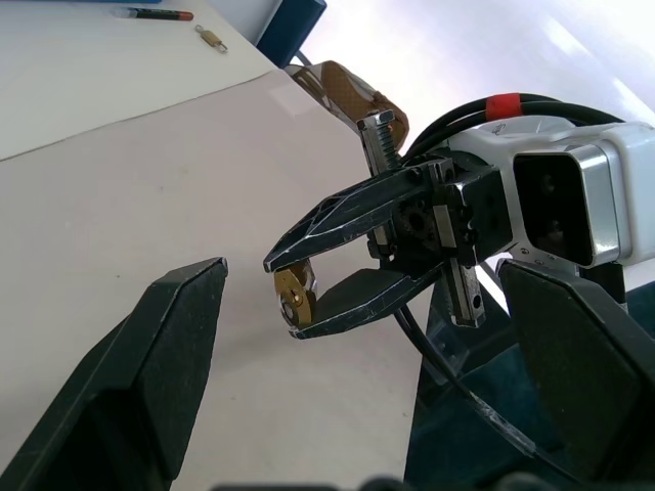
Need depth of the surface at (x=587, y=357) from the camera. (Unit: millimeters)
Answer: The surface at (x=587, y=357) sits about 70 millimeters away.
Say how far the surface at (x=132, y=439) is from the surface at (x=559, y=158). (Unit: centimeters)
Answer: The distance is about 14.1 centimeters.
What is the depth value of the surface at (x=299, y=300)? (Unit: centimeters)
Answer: About 14.3 centimeters.
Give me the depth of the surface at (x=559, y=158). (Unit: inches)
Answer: Approximately 5.2 inches.
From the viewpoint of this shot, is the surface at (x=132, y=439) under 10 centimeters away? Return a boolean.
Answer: true
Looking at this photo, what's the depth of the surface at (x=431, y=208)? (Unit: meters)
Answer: The depth is 0.172 meters.
